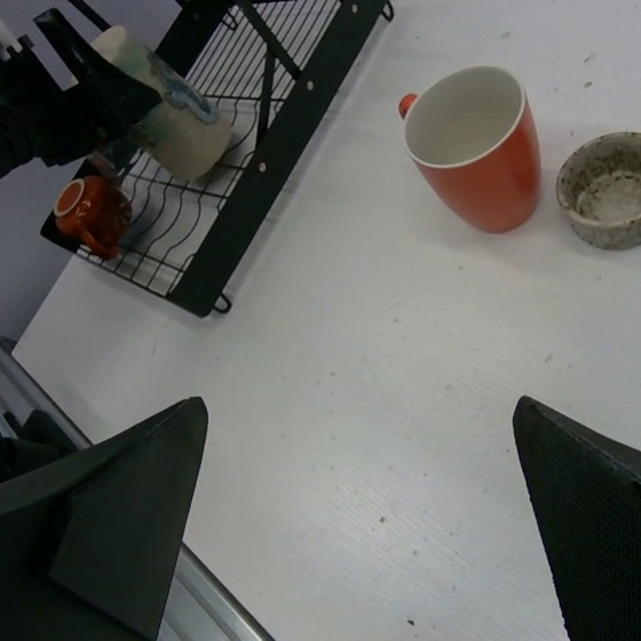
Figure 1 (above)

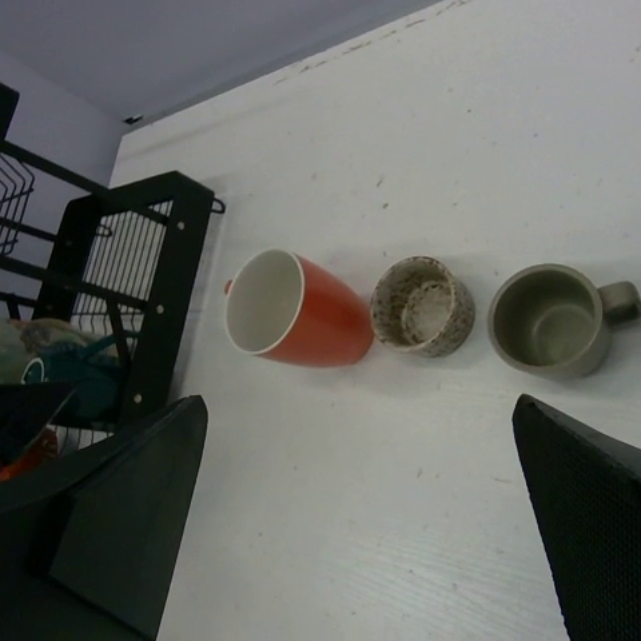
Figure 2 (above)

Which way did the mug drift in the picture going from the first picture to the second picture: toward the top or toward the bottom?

toward the bottom

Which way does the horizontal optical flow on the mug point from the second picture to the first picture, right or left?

left

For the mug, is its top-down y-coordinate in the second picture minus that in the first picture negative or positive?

positive

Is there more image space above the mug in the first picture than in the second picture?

no

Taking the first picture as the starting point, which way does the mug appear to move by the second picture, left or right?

right

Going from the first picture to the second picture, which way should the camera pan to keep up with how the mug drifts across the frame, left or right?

right

